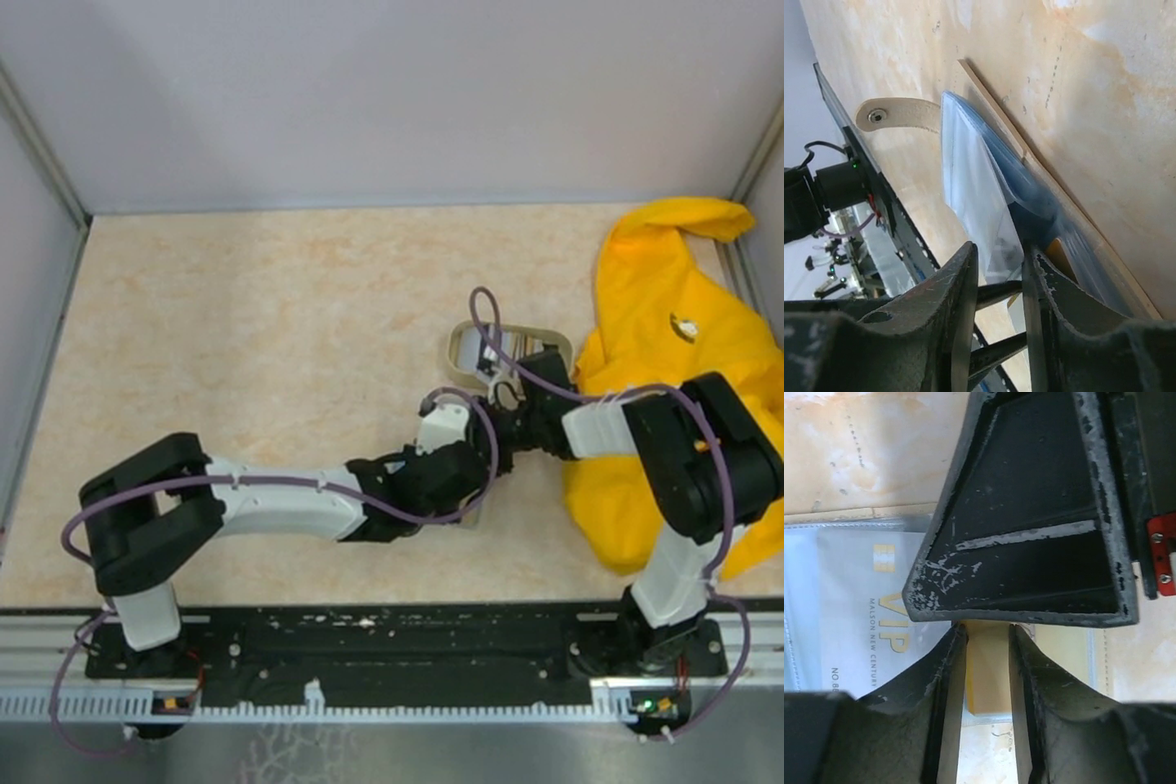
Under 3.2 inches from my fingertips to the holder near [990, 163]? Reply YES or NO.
YES
